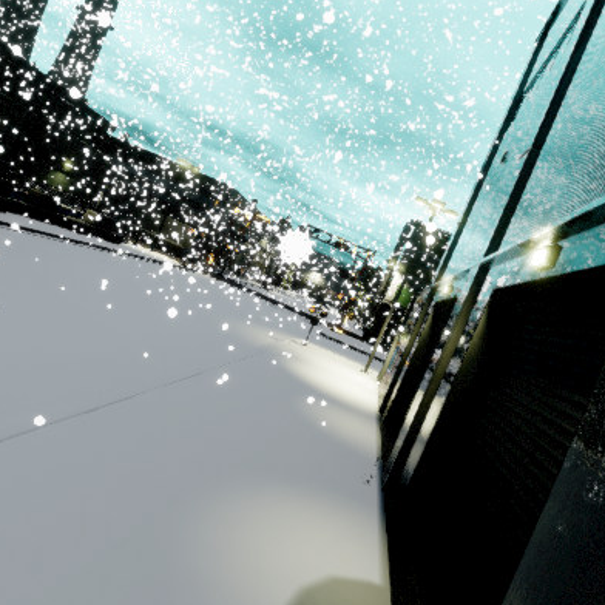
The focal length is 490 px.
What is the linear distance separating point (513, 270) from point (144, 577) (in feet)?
20.8

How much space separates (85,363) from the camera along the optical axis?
35.9 feet

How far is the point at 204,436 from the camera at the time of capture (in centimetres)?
880

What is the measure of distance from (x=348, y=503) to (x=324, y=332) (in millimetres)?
34866

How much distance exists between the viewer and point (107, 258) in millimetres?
32079

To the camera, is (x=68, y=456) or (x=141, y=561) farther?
(x=68, y=456)

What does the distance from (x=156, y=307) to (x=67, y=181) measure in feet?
78.1

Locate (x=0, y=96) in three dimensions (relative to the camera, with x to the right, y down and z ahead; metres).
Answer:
(-17.96, -12.38, 31.16)

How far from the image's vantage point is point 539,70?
15216 millimetres

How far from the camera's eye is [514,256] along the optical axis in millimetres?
7590

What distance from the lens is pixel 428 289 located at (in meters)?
18.7

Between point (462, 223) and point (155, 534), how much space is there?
14895 mm

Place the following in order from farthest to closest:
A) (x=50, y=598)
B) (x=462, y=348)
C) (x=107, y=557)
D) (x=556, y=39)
(x=556, y=39)
(x=462, y=348)
(x=107, y=557)
(x=50, y=598)

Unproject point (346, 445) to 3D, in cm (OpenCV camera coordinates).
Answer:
(109, 342, 1179)

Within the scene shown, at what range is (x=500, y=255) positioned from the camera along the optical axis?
7.90 meters

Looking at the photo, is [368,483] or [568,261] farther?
[368,483]

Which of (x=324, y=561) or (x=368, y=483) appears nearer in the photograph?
(x=324, y=561)

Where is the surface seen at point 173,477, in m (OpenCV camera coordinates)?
(-1.72, 2.38, 6.88)

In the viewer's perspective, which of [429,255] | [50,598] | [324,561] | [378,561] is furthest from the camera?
[429,255]

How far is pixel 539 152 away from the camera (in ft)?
30.6

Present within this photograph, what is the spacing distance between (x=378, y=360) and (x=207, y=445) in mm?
33365

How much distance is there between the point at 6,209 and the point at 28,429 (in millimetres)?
28171

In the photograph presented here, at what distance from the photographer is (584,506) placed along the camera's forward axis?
3.06 m
